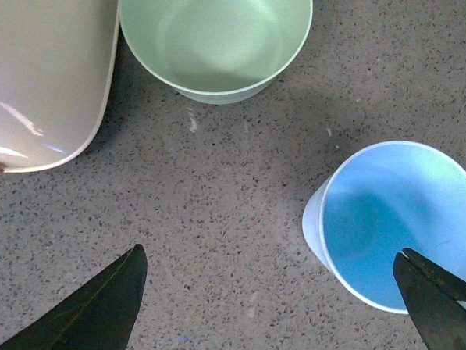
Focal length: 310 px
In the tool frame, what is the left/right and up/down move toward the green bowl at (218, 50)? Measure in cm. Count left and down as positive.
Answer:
2.4, -4.6
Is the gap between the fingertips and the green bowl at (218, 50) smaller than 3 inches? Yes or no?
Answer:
no
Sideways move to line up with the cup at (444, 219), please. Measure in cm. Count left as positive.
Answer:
-9.3
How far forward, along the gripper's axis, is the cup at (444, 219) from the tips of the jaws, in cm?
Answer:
4.9
